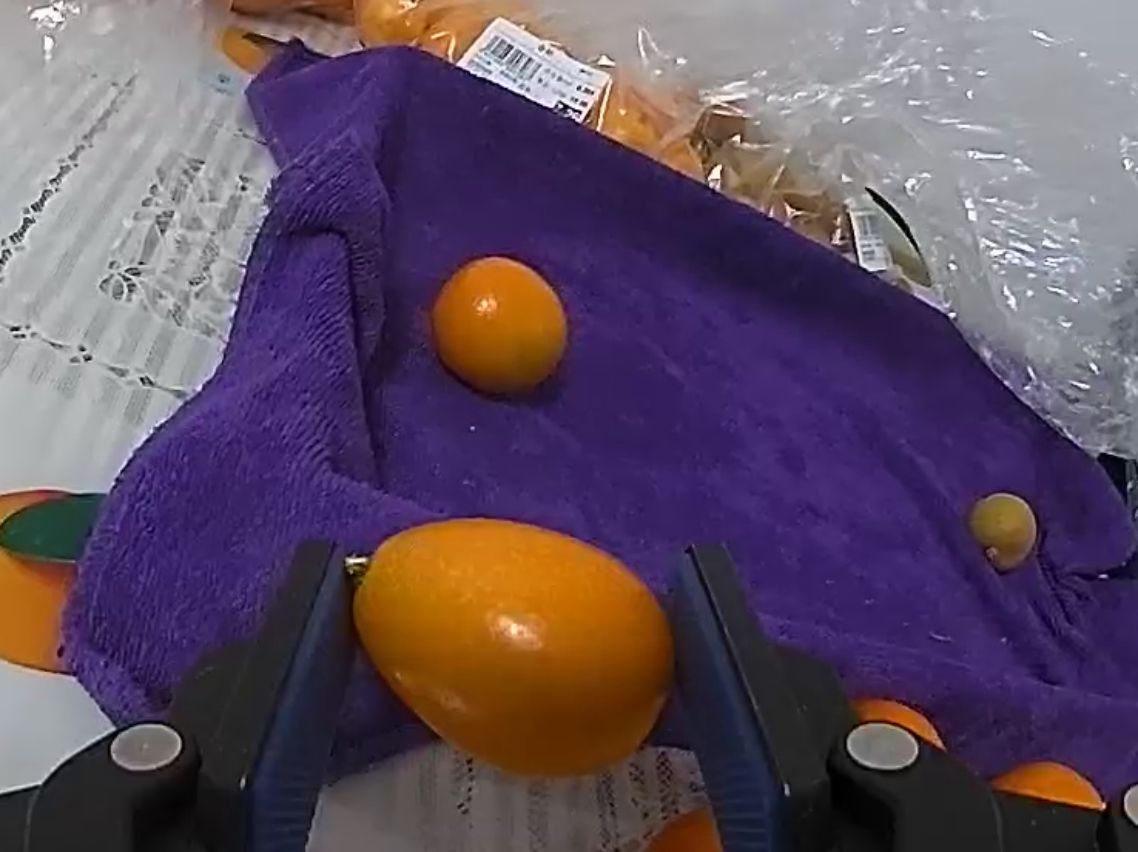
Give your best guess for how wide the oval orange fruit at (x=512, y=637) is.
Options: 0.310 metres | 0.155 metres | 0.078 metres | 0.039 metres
0.039 metres
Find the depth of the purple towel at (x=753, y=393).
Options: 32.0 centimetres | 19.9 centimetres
32.0 centimetres
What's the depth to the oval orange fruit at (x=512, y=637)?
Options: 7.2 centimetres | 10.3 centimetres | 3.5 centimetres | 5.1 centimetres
10.3 centimetres
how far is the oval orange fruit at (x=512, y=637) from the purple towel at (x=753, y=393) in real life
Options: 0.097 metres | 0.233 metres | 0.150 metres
0.233 metres
